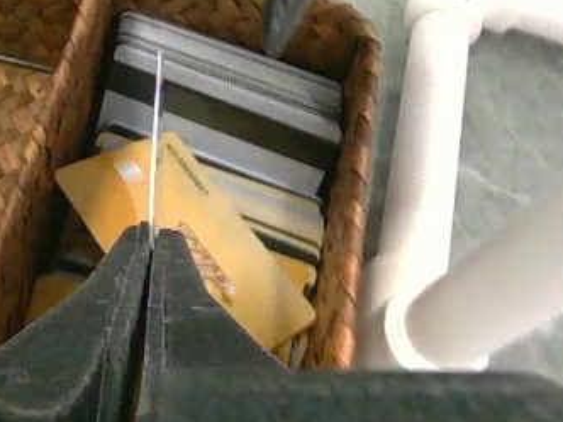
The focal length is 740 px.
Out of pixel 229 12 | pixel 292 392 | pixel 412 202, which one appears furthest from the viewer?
pixel 412 202

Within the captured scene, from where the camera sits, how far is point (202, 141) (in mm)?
267

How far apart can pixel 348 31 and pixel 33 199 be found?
4.64 inches

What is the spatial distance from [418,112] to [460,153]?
1.47 inches

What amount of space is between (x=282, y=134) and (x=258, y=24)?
0.040 metres

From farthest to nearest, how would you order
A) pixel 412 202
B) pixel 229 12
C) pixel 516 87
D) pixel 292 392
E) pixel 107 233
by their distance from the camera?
pixel 516 87 → pixel 412 202 → pixel 229 12 → pixel 107 233 → pixel 292 392

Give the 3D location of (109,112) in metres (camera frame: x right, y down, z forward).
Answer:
(-0.065, -0.037, 0.268)

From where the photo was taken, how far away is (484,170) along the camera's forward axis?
1.083ft

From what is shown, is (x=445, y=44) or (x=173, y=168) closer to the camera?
(x=173, y=168)

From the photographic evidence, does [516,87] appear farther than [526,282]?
Yes

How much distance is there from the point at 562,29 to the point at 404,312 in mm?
196

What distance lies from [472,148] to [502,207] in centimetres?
3.0

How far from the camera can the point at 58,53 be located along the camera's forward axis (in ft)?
0.951

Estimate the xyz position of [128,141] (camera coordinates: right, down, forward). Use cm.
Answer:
(-5.6, -2.5, 26.3)

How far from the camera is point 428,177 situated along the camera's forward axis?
0.948ft

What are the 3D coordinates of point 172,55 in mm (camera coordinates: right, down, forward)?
(-39, -56, 258)

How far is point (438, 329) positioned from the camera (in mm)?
215

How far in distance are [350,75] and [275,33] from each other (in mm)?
100

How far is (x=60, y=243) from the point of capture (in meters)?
0.247

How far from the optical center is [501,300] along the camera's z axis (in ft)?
0.621

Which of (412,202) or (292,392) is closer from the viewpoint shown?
(292,392)

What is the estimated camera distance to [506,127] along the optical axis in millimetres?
344

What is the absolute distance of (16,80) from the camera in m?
0.294
